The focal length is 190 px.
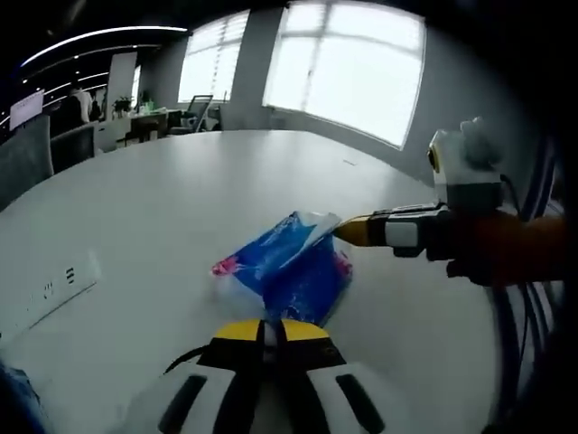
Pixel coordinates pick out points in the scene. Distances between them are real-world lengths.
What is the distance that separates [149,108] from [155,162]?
9.602 feet

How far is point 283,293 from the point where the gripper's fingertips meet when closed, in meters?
0.013

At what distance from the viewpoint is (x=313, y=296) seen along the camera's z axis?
14.9cm

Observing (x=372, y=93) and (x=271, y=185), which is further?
(x=372, y=93)

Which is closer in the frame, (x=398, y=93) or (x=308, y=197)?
(x=308, y=197)

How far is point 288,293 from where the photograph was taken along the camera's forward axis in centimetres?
13.6

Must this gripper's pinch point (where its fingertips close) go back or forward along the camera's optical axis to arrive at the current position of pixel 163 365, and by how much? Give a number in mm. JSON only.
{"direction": "back", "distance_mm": 23}

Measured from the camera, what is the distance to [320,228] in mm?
175

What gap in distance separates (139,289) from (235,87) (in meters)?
3.066

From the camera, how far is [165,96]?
3072 millimetres

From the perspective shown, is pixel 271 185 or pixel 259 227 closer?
pixel 259 227

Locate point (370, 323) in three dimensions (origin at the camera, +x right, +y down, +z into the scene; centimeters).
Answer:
(9.0, 9.2, 16.1)

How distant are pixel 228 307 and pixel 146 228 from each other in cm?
16.1

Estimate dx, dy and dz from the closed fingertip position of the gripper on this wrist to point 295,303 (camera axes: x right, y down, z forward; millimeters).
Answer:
(14, 3, 11)

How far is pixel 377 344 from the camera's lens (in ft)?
0.464

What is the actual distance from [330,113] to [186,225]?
2018mm

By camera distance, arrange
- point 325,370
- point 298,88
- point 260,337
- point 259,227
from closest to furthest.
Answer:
point 325,370, point 260,337, point 259,227, point 298,88

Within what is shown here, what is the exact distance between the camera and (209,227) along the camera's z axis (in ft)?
0.771

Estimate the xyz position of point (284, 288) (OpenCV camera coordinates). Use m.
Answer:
(0.003, 0.043, 0.137)

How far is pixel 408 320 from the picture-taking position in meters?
0.163

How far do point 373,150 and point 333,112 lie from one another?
0.585 m

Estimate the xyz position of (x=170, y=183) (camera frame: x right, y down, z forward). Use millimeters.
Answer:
(-205, -86, 310)

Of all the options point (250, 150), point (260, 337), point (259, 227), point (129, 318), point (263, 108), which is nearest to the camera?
point (260, 337)

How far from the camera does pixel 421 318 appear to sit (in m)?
0.165

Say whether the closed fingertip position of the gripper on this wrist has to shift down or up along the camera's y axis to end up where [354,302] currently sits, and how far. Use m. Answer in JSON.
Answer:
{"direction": "down", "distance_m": 0.024}

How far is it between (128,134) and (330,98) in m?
2.697

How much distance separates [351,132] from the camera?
1.624 m
